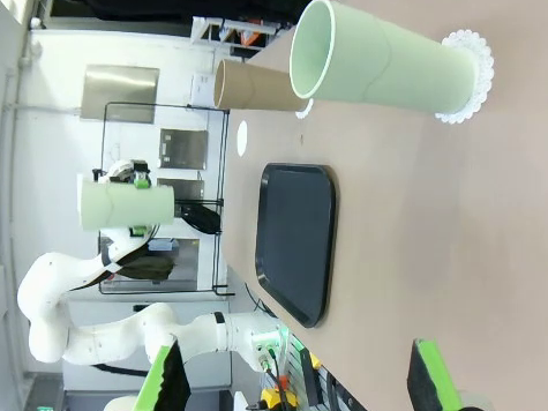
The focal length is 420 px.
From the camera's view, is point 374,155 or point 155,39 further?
point 155,39

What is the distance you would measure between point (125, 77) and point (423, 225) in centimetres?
433.5

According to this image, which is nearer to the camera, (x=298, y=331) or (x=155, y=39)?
(x=298, y=331)

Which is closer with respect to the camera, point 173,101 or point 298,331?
point 298,331

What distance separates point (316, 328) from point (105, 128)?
13.318 ft

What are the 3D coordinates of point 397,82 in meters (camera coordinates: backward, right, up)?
(-0.329, 0.101, 0.103)

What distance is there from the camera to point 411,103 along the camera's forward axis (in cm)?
35.9

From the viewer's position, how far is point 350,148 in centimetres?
58.3

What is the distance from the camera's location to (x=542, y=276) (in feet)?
0.92

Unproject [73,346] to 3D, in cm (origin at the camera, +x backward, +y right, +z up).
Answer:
(-103.2, -56.5, -38.4)

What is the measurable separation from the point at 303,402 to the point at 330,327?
53.5 cm

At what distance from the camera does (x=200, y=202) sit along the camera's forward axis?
444.0cm

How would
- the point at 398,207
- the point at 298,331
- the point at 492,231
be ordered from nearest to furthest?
the point at 492,231 < the point at 398,207 < the point at 298,331

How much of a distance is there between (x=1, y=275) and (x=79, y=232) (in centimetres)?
95.5

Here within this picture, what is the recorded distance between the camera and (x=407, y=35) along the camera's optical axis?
12.92 inches

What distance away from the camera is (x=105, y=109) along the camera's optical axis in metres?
4.11

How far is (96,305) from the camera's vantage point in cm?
415.9

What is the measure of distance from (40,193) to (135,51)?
1805 millimetres

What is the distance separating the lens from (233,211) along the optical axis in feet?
3.90

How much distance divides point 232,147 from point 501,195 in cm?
96.8

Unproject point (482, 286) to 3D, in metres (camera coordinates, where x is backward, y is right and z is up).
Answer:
(-0.341, 0.188, -0.071)

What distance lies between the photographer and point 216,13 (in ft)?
7.84

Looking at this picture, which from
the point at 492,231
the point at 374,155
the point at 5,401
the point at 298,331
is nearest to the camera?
the point at 492,231
